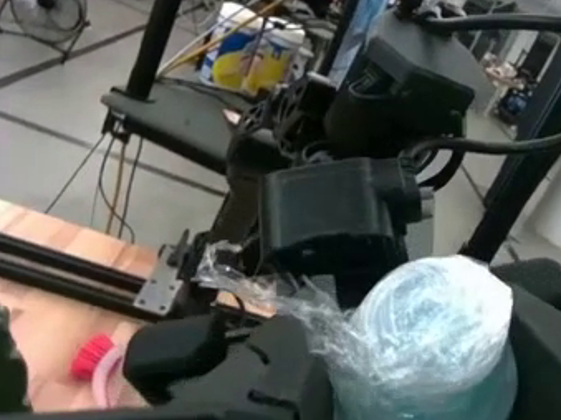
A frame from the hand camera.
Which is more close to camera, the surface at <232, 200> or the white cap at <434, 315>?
white cap at <434, 315>

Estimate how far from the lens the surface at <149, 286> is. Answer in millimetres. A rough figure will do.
876

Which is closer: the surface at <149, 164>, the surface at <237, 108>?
surface at <237, 108>

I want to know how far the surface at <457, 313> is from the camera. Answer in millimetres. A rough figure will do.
84

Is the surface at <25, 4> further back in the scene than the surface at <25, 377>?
yep

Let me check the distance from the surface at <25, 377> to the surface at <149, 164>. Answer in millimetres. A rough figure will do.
2765

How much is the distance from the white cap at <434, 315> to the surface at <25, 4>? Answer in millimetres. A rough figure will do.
4199

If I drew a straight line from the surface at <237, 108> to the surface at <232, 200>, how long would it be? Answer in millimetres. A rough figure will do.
719

